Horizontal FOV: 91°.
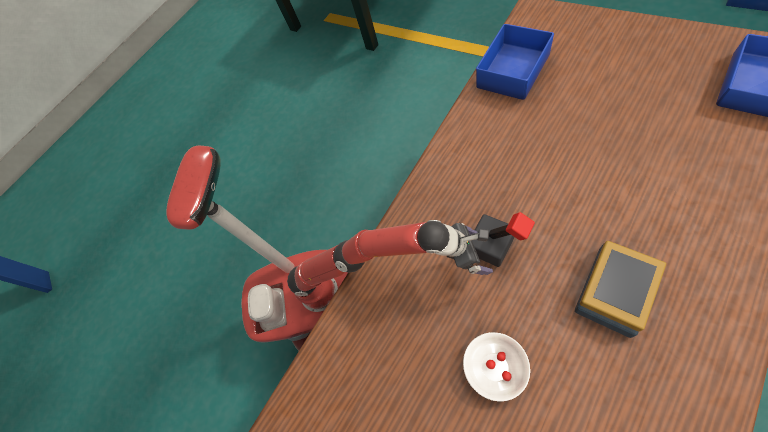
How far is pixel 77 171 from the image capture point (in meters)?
3.017

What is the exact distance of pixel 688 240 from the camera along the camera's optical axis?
1.083 metres

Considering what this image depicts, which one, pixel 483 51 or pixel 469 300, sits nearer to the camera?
pixel 469 300

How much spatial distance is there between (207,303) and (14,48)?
8.427 ft

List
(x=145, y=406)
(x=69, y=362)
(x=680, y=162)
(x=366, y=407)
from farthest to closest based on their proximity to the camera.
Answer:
(x=69, y=362) → (x=145, y=406) → (x=680, y=162) → (x=366, y=407)

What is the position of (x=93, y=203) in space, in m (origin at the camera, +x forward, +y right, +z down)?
(2.811, -2.173, -0.093)

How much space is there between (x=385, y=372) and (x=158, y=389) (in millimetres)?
1631

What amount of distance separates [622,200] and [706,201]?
222 millimetres

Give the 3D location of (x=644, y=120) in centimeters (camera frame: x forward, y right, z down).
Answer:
(128.3, 88.9, -32.6)

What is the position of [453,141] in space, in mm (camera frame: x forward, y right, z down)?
(1413, 261, -280)

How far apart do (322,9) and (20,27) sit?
2.273 metres

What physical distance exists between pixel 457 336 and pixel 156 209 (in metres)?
2.419

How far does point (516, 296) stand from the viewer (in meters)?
1.115

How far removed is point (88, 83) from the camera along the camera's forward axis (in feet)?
10.816

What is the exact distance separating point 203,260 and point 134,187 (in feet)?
3.182

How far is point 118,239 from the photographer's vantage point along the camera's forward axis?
8.522 ft

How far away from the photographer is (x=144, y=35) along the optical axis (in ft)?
11.554

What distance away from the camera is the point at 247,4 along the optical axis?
11.746 feet

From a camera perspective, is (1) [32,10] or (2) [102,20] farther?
(2) [102,20]

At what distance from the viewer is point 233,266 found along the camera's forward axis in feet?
7.541

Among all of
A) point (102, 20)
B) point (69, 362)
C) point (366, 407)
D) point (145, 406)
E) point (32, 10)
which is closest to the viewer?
point (366, 407)

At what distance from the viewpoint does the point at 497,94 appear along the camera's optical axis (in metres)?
1.468

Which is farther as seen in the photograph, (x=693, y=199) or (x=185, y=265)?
(x=185, y=265)
